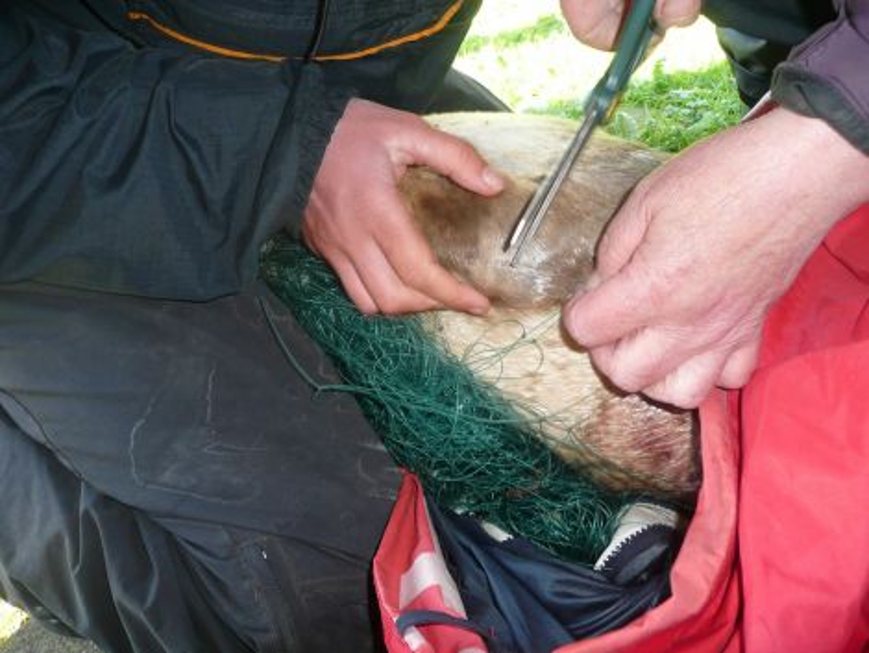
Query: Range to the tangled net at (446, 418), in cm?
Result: Approx. 94.3 centimetres
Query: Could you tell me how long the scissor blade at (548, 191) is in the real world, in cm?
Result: Approx. 10.8 centimetres
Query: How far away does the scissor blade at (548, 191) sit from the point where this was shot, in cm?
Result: Approx. 82.0 centimetres
